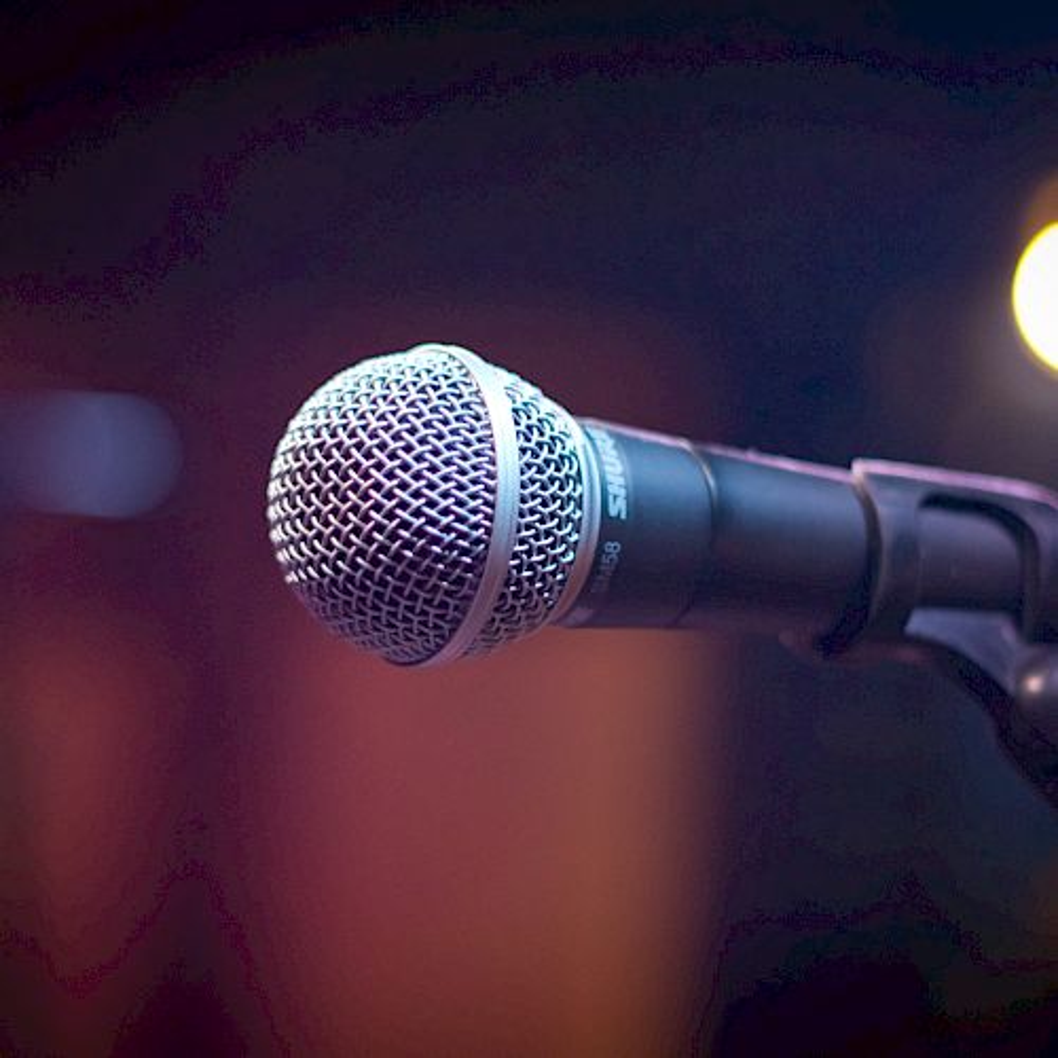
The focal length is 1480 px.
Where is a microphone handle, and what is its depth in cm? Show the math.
Location: (767, 542)
Opposite edges: (602, 525), (1020, 568)
Size in the image = sqrt((1020 - 602)**2 + (568 - 525)**2) = 420 px
Real size ~ 7.3 cm
Distance = focal length * real size / size in the image = 1480 * 7.3 / 420 = 25.7 cm
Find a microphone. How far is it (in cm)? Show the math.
Location: (606, 521)
Opposite edges: (269, 489), (1056, 566)
Size in the image = sqrt((1056 - 269)**2 + (566 - 489)**2) = 791 px
Real size ~ 12.4 cm
Distance = focal length * real size / size in the image = 1480 * 12.4 / 791 = 23.2 cm
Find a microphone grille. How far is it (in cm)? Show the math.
Location: (430, 506)
Opposite edges: (269, 489), (582, 519)
Size in the image = sqrt((582 - 269)**2 + (519 - 489)**2) = 314 px
Real size ~ 4.8 cm
Distance = focal length * real size / size in the image = 1480 * 4.8 / 314 = 22.6 cm
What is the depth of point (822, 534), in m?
0.27
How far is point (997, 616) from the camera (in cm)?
29.5
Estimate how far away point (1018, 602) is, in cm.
29.6
